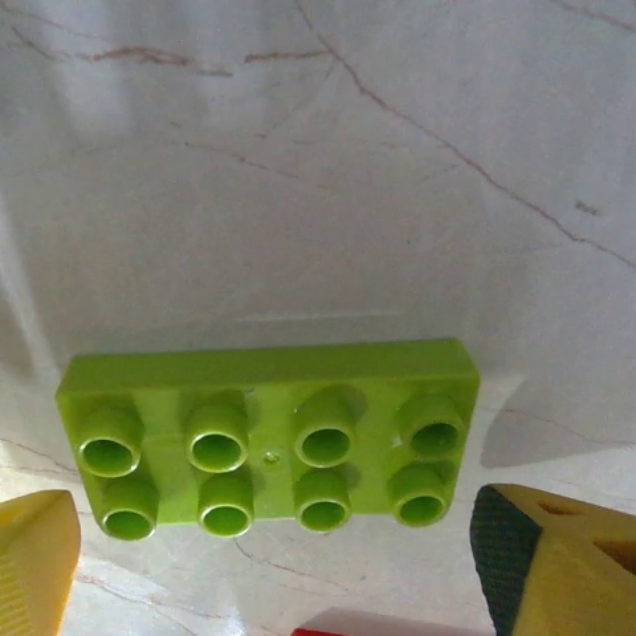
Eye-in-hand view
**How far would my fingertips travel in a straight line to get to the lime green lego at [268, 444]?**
~1.8 centimeters

